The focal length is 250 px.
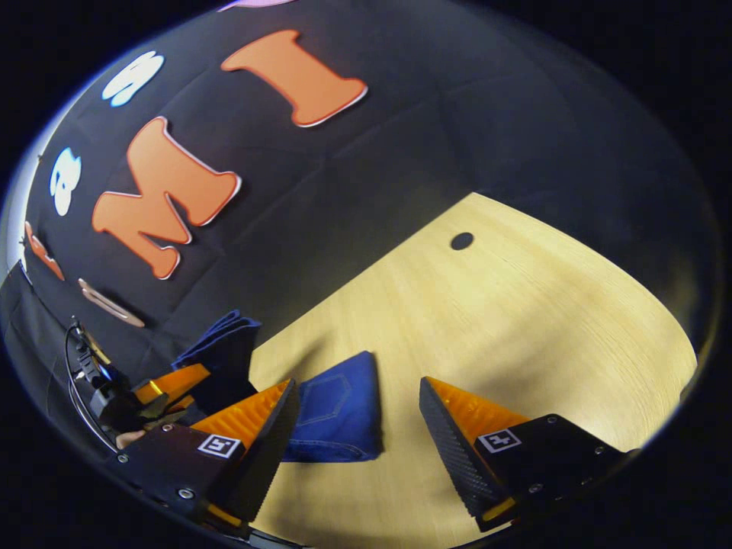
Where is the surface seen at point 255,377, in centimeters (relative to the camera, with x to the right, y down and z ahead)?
(-34.9, 37.1, 65.9)

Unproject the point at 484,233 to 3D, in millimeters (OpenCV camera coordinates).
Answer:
(248, -97, 463)

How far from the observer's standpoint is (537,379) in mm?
225

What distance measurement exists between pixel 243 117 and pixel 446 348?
1.945 feet

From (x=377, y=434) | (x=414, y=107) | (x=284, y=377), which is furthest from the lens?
(x=284, y=377)

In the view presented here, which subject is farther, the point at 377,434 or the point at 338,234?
the point at 338,234

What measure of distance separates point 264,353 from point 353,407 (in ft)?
1.671

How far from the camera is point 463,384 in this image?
0.290 meters

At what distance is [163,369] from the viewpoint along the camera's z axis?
2.241 feet

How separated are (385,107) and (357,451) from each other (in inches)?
26.71

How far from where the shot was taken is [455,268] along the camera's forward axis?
0.455 meters

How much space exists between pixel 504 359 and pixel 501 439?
262 millimetres

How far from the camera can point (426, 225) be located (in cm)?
60.4

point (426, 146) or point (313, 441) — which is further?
point (426, 146)

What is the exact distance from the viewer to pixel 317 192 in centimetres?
48.2

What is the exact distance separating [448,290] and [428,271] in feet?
0.268

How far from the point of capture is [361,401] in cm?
32.2

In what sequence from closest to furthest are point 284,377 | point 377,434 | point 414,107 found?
point 377,434
point 414,107
point 284,377

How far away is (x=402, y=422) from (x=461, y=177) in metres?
0.597

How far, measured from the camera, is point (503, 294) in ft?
1.134

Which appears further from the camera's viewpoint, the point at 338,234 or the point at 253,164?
the point at 338,234

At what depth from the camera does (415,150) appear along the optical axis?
466 mm

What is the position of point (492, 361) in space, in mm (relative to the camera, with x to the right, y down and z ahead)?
(176, 134, 287)
